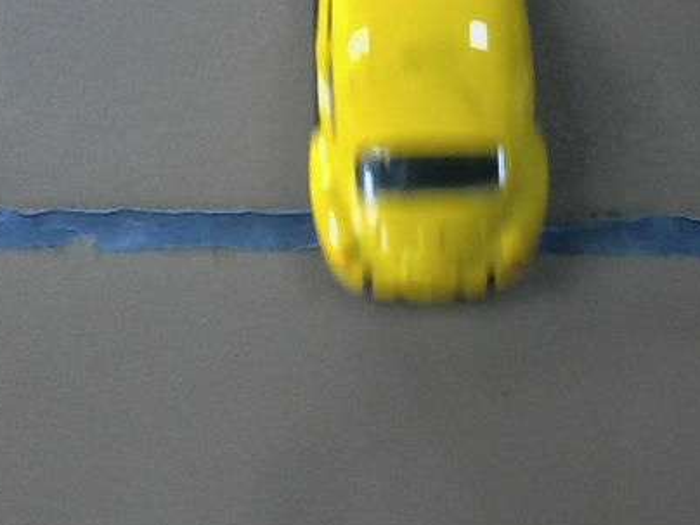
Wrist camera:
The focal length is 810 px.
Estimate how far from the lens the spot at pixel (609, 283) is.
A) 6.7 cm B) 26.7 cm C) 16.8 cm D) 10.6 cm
C
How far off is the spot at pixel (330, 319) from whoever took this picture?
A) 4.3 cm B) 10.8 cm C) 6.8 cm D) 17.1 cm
D
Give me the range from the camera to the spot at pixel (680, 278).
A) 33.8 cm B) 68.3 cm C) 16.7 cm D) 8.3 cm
C
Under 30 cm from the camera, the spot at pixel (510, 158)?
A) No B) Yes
B
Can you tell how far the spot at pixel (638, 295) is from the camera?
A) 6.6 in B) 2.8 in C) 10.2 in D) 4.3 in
A
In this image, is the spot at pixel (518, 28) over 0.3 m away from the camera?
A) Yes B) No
B
